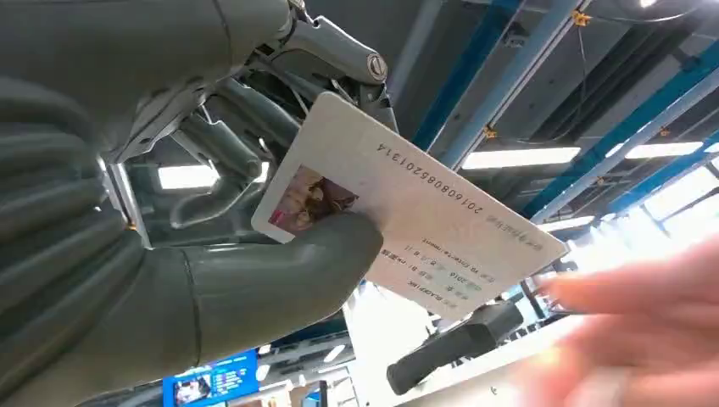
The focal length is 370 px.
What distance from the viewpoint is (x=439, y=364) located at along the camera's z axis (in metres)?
0.464

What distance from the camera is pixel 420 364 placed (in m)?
0.483
